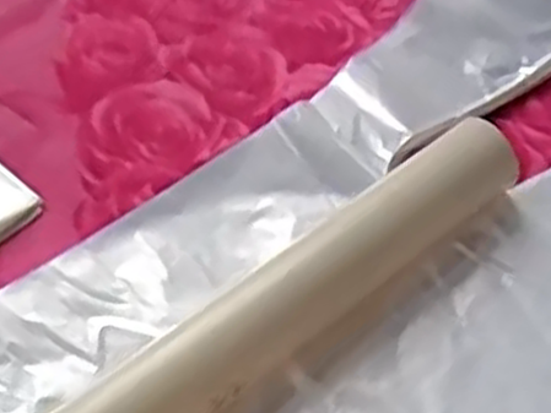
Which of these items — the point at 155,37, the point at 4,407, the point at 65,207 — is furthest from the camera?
the point at 155,37

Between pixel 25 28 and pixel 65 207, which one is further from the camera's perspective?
pixel 25 28

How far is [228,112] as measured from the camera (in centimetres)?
50.0

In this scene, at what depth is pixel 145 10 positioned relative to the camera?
54.4cm

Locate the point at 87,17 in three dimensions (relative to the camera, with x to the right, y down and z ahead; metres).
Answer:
(-0.106, -0.107, 0.540)

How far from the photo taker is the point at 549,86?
20.17 inches

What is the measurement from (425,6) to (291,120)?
0.113 metres

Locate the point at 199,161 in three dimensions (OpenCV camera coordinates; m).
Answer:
(-0.038, -0.023, 0.481)

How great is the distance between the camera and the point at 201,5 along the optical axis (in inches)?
21.43

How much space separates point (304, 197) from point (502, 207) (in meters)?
0.095

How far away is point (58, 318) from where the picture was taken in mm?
422

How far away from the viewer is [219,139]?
488 mm

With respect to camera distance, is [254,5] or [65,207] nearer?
[65,207]

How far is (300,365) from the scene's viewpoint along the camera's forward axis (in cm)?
41.4

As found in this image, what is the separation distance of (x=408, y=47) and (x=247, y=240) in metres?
0.143

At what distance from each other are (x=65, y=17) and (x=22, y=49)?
3.4cm

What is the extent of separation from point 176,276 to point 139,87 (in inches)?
4.86

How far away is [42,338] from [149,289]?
5.1 cm

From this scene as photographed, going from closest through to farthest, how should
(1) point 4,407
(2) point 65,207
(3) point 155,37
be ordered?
(1) point 4,407 → (2) point 65,207 → (3) point 155,37

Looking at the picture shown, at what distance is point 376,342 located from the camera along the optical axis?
1.382 ft

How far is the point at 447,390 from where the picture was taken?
40.9cm

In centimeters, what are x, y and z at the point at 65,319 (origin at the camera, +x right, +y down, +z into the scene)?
(-9.2, 5.0, 42.2)

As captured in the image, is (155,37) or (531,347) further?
(155,37)
